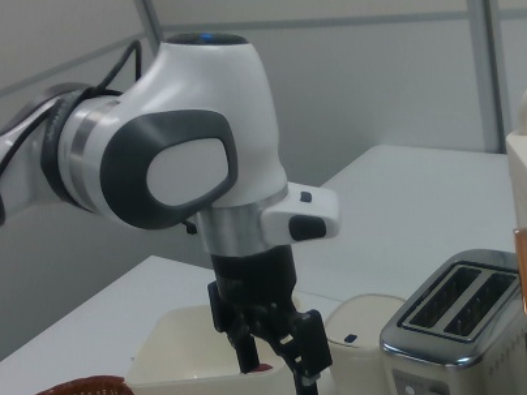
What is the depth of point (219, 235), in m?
0.681
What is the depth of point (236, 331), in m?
0.787
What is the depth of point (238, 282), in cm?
70.9
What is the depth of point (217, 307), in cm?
80.4
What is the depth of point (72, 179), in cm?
61.0
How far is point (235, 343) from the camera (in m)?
0.822
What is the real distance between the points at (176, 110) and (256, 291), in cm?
18.5
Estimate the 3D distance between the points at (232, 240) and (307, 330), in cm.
10.7
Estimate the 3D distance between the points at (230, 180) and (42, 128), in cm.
15.5
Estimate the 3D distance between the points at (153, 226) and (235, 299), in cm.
13.2
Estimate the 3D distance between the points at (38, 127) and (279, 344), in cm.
28.0
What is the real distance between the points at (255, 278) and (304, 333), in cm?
6.6
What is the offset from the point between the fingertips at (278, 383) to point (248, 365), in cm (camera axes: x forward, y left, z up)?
2.3, 3.4, 1.7
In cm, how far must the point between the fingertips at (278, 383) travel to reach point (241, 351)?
5.2
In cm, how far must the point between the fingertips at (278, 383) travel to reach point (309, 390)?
6.0
